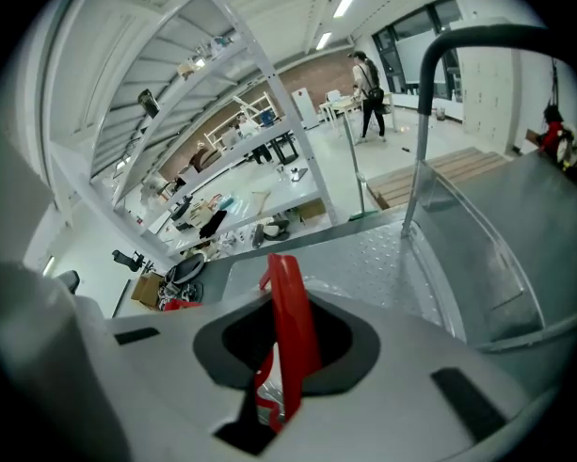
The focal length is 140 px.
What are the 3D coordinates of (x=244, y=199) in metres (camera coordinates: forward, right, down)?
(1.221, -0.399, -0.286)

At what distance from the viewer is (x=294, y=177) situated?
3.401ft

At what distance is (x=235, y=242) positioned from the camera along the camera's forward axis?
5.152ft

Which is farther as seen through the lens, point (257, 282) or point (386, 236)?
point (257, 282)

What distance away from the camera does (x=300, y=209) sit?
4.048 feet

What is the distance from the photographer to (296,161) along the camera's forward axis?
9.229 ft

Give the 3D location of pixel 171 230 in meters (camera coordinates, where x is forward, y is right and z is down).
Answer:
(2.896, -2.854, 0.014)

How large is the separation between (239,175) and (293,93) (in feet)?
11.212

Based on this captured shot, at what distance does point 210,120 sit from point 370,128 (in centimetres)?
571.7

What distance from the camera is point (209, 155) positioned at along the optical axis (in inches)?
26.84

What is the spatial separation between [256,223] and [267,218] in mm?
151

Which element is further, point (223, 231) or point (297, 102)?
point (297, 102)

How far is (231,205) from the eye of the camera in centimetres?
127.4

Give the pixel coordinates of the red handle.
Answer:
[292, 324]

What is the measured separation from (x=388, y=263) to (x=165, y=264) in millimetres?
2161

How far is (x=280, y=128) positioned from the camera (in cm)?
55.9

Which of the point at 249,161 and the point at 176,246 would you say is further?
the point at 249,161

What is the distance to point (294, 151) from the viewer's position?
293.7 centimetres
